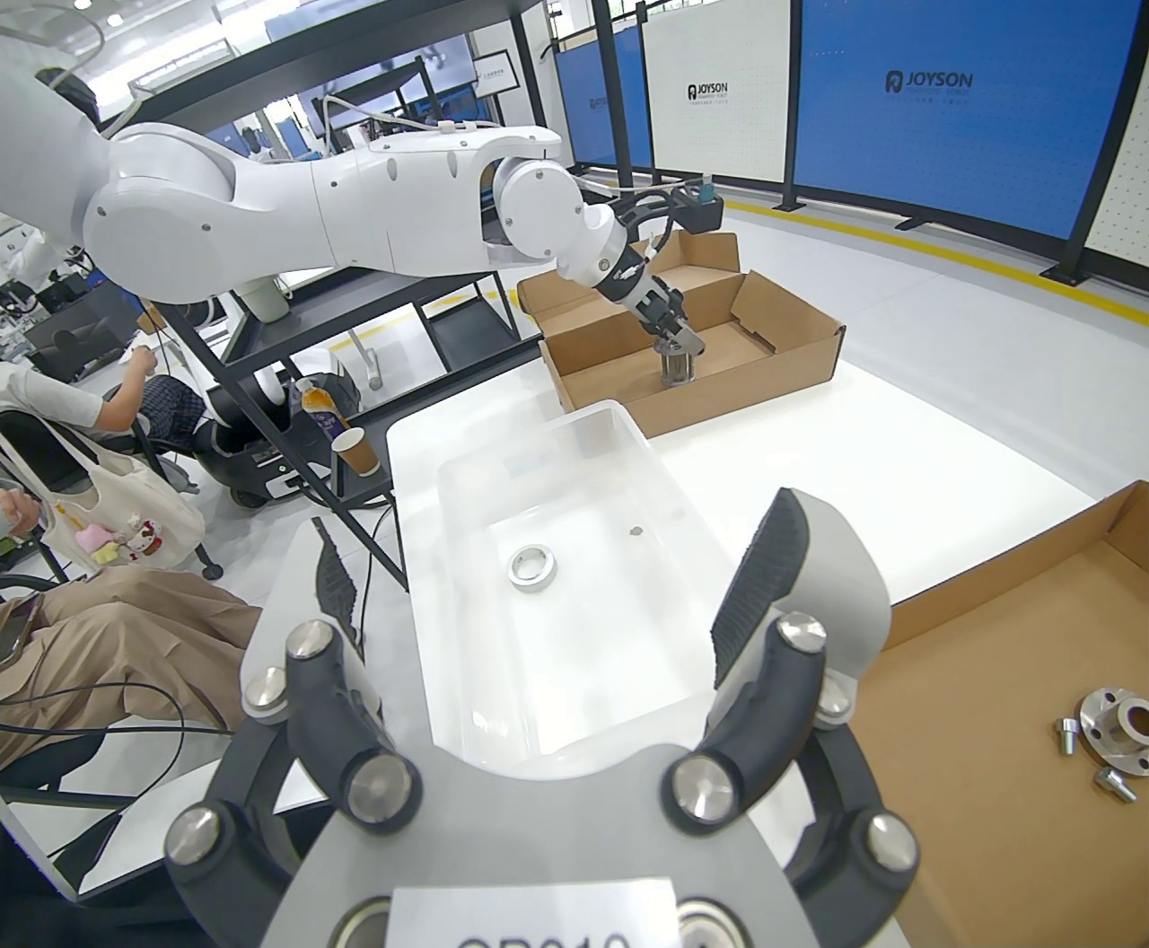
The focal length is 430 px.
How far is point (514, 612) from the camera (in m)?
0.396
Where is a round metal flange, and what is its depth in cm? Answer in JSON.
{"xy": [532, 567], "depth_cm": 42.6}
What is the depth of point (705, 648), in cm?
32.7
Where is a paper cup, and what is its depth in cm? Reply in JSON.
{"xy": [353, 445], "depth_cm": 104.1}
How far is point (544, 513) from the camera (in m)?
0.474
